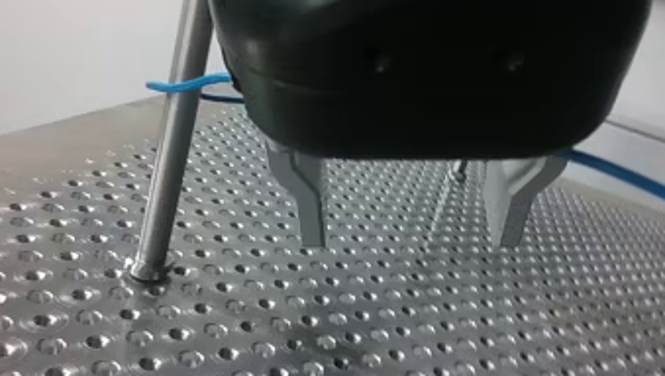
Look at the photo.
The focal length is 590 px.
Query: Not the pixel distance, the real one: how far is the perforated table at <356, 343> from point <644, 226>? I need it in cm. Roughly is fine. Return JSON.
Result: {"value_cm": 44}
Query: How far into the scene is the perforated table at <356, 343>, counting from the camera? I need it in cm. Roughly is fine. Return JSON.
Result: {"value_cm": 25}
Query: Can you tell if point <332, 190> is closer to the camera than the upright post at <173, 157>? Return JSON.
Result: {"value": false}
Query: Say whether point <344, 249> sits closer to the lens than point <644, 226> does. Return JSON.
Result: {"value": true}
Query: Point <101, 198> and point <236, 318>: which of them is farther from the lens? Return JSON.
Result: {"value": "point <101, 198>"}
